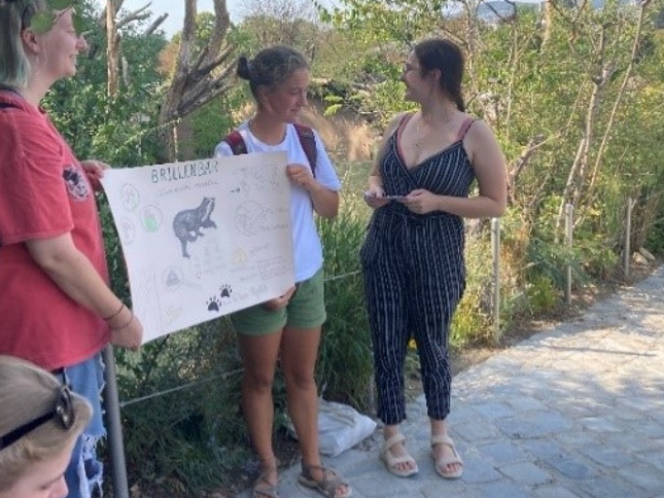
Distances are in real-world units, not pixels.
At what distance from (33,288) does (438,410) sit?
7.23 feet

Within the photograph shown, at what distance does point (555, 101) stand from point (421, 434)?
450 centimetres

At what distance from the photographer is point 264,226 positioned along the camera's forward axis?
3.23m

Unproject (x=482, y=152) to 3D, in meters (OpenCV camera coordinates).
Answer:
(0.63, -0.41, 3.50)

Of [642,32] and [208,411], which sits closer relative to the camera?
[208,411]

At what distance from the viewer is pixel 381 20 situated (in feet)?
25.8

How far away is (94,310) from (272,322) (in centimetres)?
104

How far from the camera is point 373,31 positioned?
797 cm

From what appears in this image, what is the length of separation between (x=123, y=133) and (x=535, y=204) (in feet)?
16.5

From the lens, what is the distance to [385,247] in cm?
367

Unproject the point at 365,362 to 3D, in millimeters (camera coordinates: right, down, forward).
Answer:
(177, 596, 4337)

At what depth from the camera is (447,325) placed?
12.2ft

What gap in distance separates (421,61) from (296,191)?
0.80 metres

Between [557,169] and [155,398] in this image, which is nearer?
[155,398]

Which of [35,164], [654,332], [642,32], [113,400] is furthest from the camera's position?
[642,32]

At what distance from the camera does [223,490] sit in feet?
11.8

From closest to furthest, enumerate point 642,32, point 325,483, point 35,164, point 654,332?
point 35,164
point 325,483
point 654,332
point 642,32

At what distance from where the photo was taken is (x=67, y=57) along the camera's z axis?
7.55 ft

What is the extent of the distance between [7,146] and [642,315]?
5809 millimetres

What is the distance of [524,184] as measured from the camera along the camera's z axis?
304 inches

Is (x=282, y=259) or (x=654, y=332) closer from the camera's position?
(x=282, y=259)

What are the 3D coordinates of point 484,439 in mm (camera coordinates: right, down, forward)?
(769, 966, 4220)

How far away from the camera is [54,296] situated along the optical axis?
2.22 meters
